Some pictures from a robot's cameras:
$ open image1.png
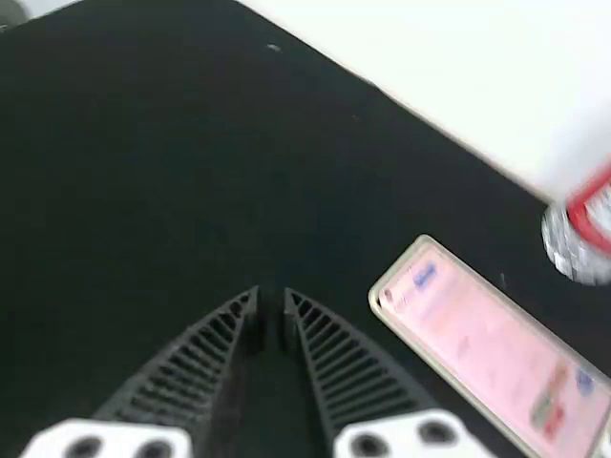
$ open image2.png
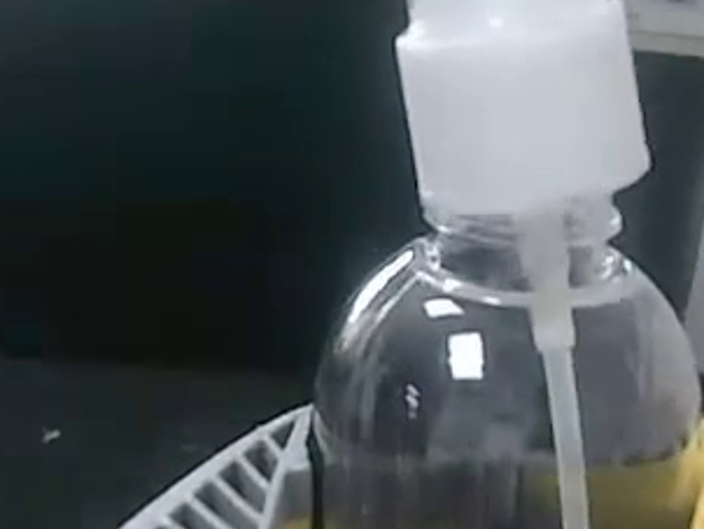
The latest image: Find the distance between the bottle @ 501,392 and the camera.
0.106 meters.
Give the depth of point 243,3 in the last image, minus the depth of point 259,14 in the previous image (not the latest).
0.147 meters.
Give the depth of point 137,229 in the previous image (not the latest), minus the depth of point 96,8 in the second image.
-0.285 meters.
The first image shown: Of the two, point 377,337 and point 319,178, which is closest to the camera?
Point 377,337.
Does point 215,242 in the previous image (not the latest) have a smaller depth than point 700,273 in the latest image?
Yes.
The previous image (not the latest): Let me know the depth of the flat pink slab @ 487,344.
0.296 meters.
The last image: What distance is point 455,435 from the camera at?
0.107 meters.
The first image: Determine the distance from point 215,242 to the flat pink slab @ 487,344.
0.201 meters.
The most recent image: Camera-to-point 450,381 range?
0.107 meters.
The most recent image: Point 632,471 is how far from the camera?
0.107 meters.
